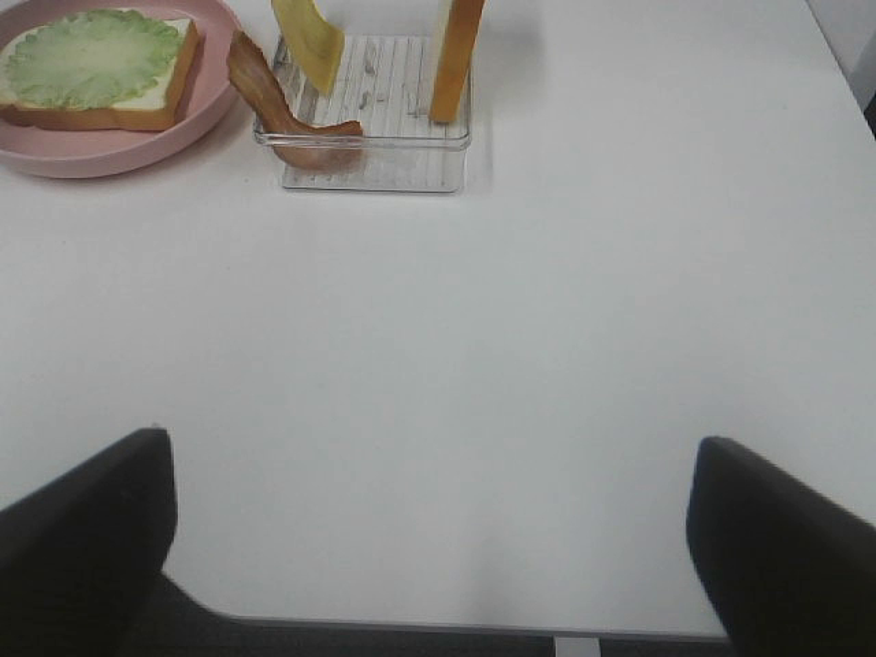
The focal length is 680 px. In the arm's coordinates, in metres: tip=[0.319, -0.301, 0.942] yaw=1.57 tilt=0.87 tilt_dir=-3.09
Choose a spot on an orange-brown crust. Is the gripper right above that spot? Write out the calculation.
Orange-brown crust: pixel (104, 117)
Spot straight below the gripper: (454, 605)
Gap right in the picture ≈ -0.229 m
Gap up in the picture ≈ 0.302 m
Picture right, in the arm's axes = (cos(yaw), sin(yaw)) = (cos(1.57), sin(1.57)) = (0.001, 1.000)
Picture up, in the arm's axes = (-sin(yaw), cos(yaw)) = (-1.000, 0.001)
Move = gap right × picture right + gap up × picture up = -0.229 × (0.001, 1.000) + 0.302 × (-1.000, 0.001) = (-0.302, -0.229) m
Goal = tip + move = (0.319, -0.301) + (-0.302, -0.229) = (0.017, -0.530) m
Distance to move = √((-0.302)² + (-0.229)²) = 0.379 m
Lined up (within 0.02 m)? 0.379 ≥ 0.02, so no
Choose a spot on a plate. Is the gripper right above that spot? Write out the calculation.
Plate: pixel (52, 153)
Spot straight below the gripper: (454, 605)
Gap right in the picture ≈ -0.265 m
Gap up in the picture ≈ 0.282 m
Picture right, in the arm's axes = (cos(yaw), sin(yaw)) = (cos(1.57), sin(1.57)) = (0.001, 1.000)
Picture up, in the arm's axes = (-sin(yaw), cos(yaw)) = (-1.000, 0.001)
Move = gap right × picture right + gap up × picture up = -0.265 × (0.001, 1.000) + 0.282 × (-1.000, 0.001) = (-0.282, -0.265) m
Goal = tip + move = (0.319, -0.301) + (-0.282, -0.265) = (0.037, -0.566) m
Distance to move = √((-0.282)² + (-0.265)²) = 0.387 m
Lined up (within 0.02 m)? 0.387 ≥ 0.02, so no
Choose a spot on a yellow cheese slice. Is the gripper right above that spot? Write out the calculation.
Yellow cheese slice: pixel (315, 41)
Spot straight below the gripper: (454, 605)
Gap right in the picture ≈ -0.095 m
Gap up in the picture ≈ 0.377 m
Picture right, in the arm's axes = (cos(yaw), sin(yaw)) = (cos(1.57), sin(1.57)) = (0.001, 1.000)
Picture up, in the arm's axes = (-sin(yaw), cos(yaw)) = (-1.000, 0.001)
Move = gap right × picture right + gap up × picture up = -0.095 × (0.001, 1.000) + 0.377 × (-1.000, 0.001) = (-0.377, -0.095) m
Goal = tip + move = (0.319, -0.301) + (-0.377, -0.095) = (-0.058, -0.396) m
Distance to move = √((-0.377)² + (-0.095)²) = 0.389 m
Lined up (within 0.02 m)? 0.389 ≥ 0.02, so no
